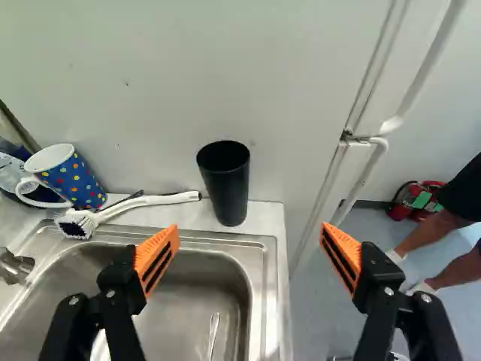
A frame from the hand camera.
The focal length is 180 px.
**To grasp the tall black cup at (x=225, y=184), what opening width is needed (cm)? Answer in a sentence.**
To grasp the tall black cup at (x=225, y=184), the gripper must open about 7.5 centimeters.

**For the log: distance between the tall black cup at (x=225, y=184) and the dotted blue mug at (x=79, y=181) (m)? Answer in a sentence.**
As the crow flies, the tall black cup at (x=225, y=184) to the dotted blue mug at (x=79, y=181) is 0.331 meters.

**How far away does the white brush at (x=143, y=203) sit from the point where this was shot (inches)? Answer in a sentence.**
From the lens, the white brush at (x=143, y=203) is about 16.9 inches away.

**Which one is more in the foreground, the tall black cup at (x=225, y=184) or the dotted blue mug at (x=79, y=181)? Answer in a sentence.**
Out of the tall black cup at (x=225, y=184) and the dotted blue mug at (x=79, y=181), closest to the camera is the tall black cup.

